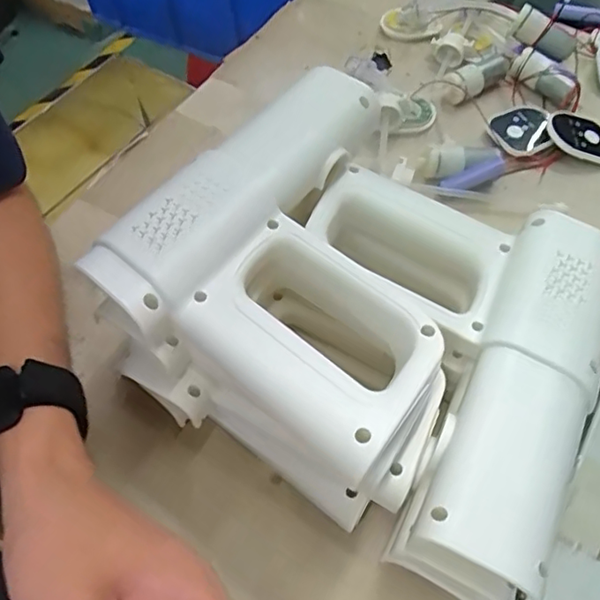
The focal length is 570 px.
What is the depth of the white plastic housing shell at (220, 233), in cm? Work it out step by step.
Edge pixels: (155, 191), (377, 465)
True span ≈ 19.0 cm
Span in the image = √((377 - 155)² + (465 - 191)²) = 353 px
Distance = focal length × true span / span in the image = 570 × 19.0 / 353 = 30.7 cm
